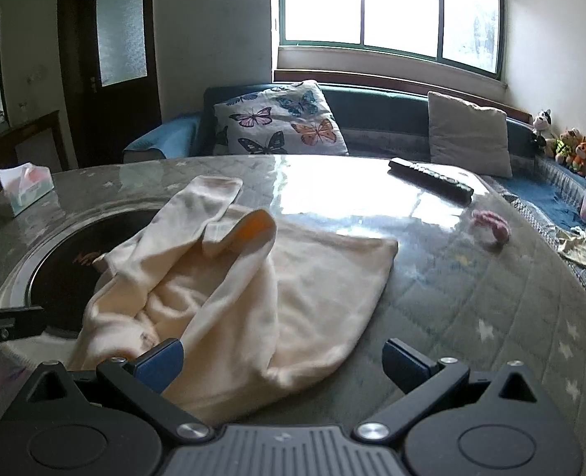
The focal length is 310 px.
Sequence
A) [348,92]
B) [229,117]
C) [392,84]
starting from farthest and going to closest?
[392,84], [348,92], [229,117]

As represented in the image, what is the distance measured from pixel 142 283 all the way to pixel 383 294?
8.37 inches

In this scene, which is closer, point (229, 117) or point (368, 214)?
point (368, 214)

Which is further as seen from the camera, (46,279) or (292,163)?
(292,163)

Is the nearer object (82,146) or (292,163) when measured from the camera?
(292,163)

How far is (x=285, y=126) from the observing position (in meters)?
1.540

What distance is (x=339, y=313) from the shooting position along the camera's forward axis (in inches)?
9.79

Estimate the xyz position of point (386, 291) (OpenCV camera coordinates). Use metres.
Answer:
(0.088, 0.049, 0.279)

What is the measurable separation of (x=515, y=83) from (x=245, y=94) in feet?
8.002

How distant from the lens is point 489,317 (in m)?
0.245

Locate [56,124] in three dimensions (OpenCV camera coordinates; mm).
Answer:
(-1957, -1022, 1891)

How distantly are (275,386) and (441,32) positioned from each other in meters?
3.114

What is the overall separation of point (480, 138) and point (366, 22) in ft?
4.847

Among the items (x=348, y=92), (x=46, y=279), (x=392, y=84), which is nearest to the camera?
(x=46, y=279)

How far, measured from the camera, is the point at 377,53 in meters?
2.206

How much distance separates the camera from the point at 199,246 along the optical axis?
1.018 feet

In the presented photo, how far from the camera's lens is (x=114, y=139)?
2.202 metres

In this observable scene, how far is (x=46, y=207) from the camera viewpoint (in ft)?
1.488

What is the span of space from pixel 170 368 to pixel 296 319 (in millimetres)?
146

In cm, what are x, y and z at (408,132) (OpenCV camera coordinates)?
(74.0, -68.8, 180.6)

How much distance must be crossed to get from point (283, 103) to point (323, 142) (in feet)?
1.064

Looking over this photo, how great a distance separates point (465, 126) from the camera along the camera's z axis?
1641 millimetres

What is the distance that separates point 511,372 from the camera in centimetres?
6.6
